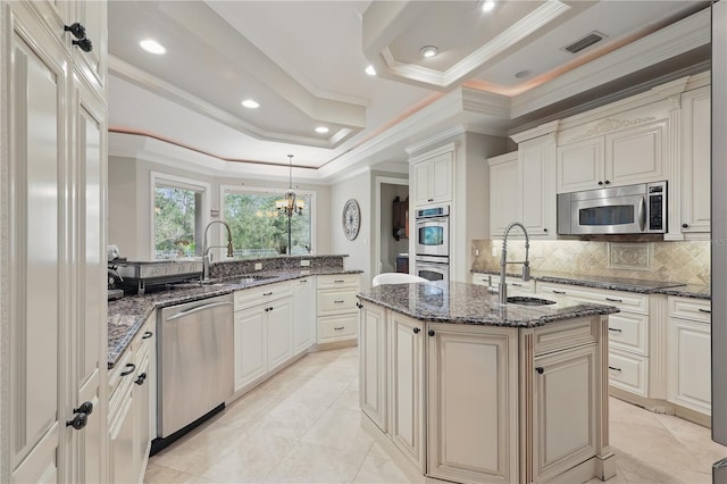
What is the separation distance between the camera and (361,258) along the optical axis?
20.3 feet

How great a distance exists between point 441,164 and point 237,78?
8.30 feet

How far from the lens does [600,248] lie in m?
3.45

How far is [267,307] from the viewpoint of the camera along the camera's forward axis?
3.29m

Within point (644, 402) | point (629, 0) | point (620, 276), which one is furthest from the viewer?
point (620, 276)

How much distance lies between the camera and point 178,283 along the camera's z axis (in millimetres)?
2920

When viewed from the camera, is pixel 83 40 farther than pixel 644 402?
No

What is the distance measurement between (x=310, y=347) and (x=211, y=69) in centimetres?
302

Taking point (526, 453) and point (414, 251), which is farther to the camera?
point (414, 251)

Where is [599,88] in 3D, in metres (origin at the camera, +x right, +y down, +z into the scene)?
(2.08, -1.36, 3.07)

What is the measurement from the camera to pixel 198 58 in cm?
239

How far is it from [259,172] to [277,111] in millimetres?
3576

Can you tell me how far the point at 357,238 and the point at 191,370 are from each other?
422 cm

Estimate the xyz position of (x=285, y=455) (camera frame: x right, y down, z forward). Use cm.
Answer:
(-48, 132, 216)

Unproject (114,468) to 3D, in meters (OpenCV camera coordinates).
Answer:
(-0.88, 0.80, 1.23)

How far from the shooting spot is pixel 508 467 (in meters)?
1.66

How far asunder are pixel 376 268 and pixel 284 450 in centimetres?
396

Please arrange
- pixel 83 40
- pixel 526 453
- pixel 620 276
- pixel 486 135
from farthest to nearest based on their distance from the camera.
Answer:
pixel 486 135, pixel 620 276, pixel 526 453, pixel 83 40

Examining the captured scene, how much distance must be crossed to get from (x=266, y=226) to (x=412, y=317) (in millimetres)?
5804

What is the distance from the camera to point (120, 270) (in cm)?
242

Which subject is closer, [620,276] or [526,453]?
[526,453]

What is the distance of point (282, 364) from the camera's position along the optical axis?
3.53m

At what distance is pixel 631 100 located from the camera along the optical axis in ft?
9.44
